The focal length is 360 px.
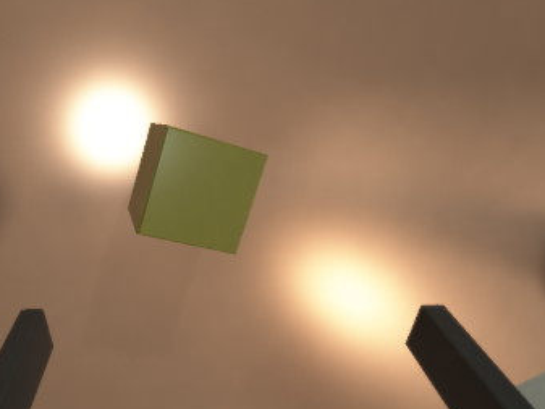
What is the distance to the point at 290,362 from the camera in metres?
0.261

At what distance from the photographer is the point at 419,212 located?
0.911 ft

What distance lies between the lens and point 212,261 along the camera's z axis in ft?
0.711

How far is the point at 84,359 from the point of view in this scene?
19.4 cm

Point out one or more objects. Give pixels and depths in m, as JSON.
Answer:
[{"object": "cube", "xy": [194, 189], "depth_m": 0.152}]

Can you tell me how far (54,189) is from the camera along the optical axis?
0.544 feet

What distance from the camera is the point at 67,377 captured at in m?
0.191

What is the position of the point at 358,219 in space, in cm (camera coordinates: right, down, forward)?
(5.0, 1.0, 25.7)

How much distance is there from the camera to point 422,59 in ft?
0.816

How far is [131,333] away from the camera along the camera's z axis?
20.4 centimetres

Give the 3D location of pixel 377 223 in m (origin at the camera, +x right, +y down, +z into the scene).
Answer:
(0.063, 0.013, 0.265)
